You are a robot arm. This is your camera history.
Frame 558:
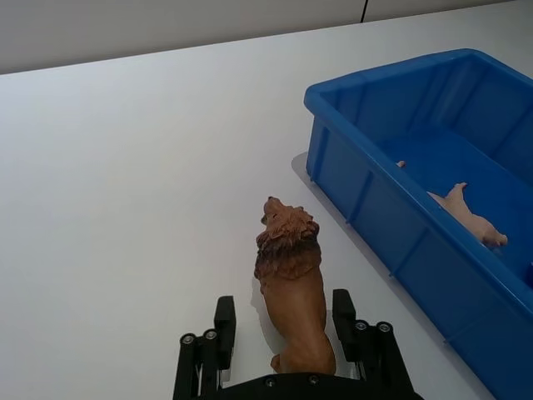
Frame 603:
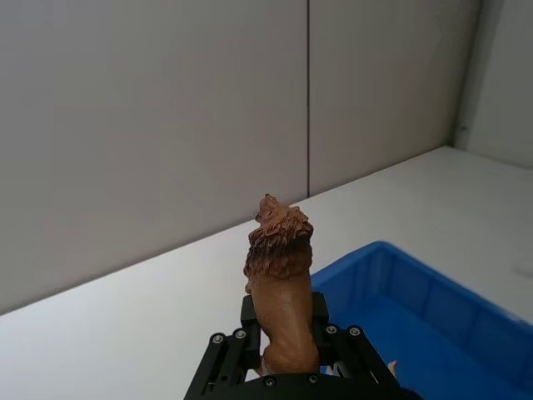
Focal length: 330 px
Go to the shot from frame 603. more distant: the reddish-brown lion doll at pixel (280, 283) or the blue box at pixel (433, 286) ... blue box
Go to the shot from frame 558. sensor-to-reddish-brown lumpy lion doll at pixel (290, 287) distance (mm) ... 156
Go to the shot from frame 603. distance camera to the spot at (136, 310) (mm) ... 403
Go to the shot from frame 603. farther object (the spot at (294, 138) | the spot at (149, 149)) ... spot at (294, 138)
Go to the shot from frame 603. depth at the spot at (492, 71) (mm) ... 677
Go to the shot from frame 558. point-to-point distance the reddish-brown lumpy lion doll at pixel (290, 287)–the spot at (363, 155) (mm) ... 84
